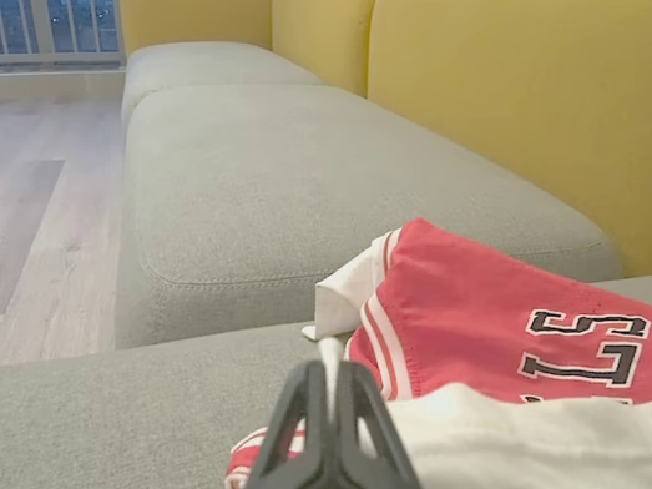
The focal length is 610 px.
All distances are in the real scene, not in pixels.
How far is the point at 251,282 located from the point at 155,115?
70.2cm

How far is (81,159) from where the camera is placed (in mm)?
2033

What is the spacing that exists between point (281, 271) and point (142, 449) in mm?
303

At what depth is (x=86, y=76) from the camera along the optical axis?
3.068 m

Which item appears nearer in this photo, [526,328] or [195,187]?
[526,328]

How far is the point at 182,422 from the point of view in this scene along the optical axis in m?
0.317

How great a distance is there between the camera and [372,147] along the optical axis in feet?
2.952

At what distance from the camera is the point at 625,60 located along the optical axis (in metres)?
0.716

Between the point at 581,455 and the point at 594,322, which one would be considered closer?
the point at 581,455

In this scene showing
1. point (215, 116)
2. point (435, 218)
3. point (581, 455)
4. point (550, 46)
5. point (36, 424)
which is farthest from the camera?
point (215, 116)

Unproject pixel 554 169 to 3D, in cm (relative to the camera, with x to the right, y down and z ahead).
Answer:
(30.8, -10.2, 83.8)

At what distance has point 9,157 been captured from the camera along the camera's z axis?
2.052m

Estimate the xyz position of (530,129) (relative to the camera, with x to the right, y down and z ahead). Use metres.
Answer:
(0.292, -0.165, 0.888)

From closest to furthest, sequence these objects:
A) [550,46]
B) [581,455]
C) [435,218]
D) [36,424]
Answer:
[581,455], [36,424], [435,218], [550,46]

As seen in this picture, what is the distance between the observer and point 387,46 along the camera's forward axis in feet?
4.559

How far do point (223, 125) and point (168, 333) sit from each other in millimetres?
523

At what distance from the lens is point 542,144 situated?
85.9 cm

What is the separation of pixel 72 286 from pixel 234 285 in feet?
2.576

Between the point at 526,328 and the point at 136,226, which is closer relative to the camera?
the point at 526,328

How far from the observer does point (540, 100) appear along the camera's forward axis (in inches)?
34.12

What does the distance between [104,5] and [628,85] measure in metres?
3.019

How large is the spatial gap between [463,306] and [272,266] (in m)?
0.275

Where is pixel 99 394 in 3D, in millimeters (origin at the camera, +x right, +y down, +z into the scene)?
(-132, 87, 348)
